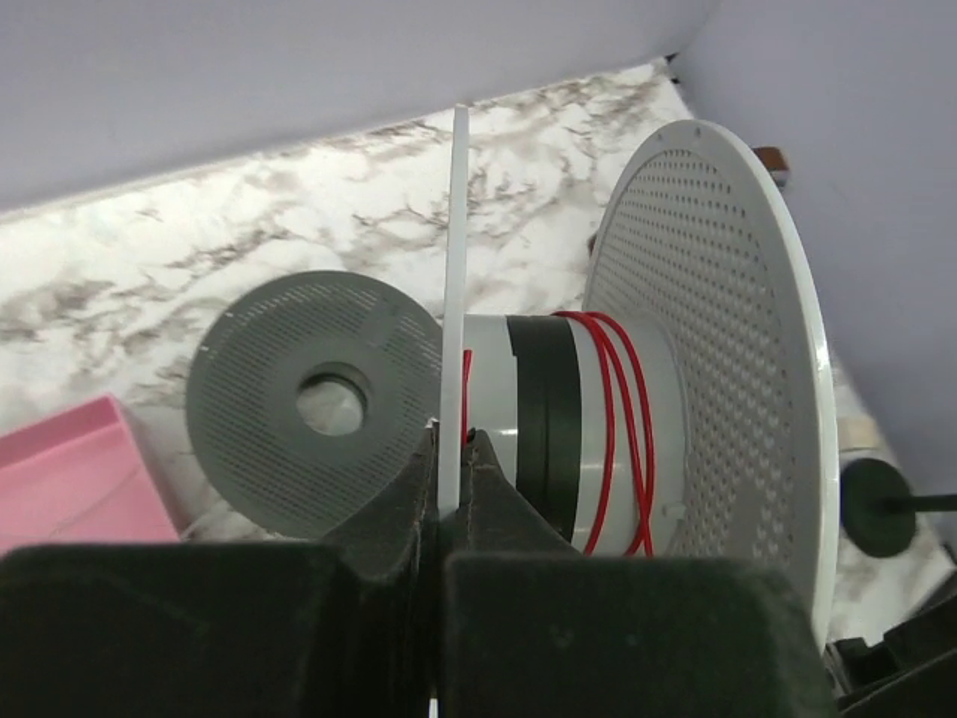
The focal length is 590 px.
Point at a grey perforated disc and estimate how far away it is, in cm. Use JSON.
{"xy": [340, 328], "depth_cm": 44.0}
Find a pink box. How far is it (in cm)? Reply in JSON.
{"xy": [78, 485], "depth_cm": 40.9}
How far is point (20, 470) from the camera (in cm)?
40.1
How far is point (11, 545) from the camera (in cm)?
38.9
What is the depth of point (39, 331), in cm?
43.1
